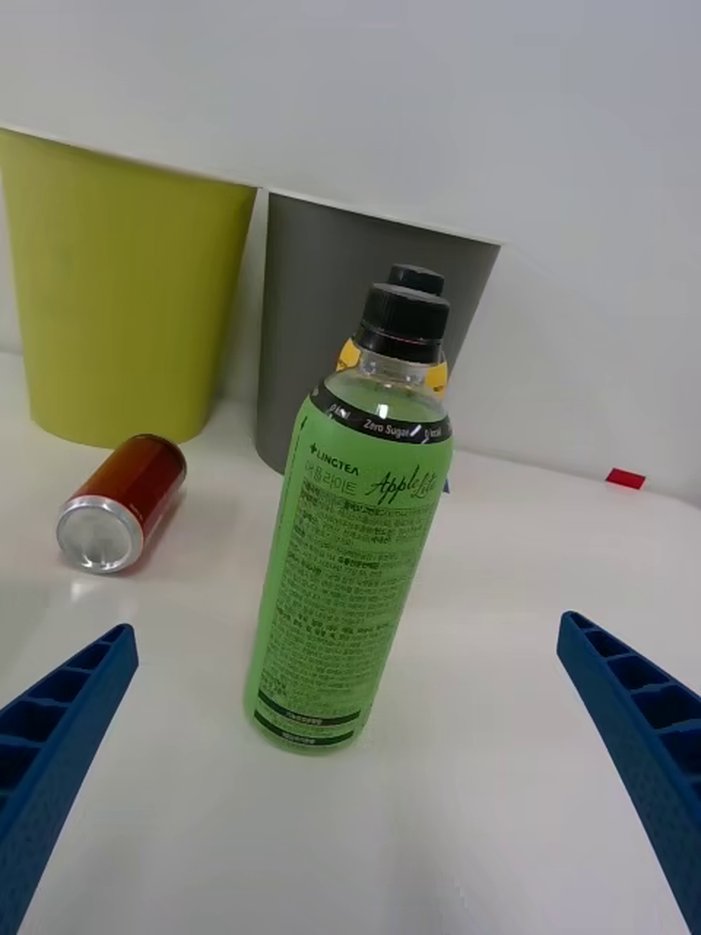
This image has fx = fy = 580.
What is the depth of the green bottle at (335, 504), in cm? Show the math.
Physical size ≈ 6.0 cm
Opposite edges: (280, 491), (430, 529)
Size in the image = √((430 - 280)² + (529 - 491)²) = 155 px
Distance from the camera = focal length × physical size / size in the image = 580 × 6.0 / 155 = 22.5 cm
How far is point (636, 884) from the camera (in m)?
0.245
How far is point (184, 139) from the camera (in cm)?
53.0
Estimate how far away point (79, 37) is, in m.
0.492
